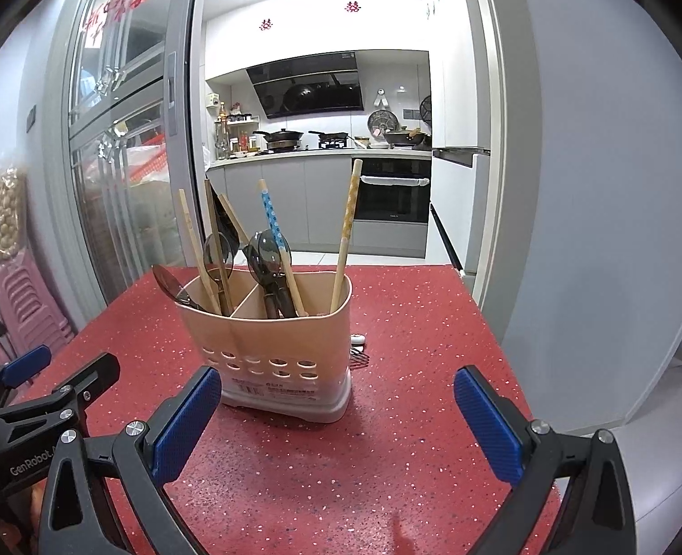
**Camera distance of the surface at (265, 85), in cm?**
199.0 cm

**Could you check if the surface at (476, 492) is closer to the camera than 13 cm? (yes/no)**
no

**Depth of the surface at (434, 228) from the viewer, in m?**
1.181 m

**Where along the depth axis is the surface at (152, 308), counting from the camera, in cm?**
45.5 cm

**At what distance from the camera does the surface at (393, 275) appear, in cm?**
54.9 cm

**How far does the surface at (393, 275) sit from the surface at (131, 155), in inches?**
32.5 in

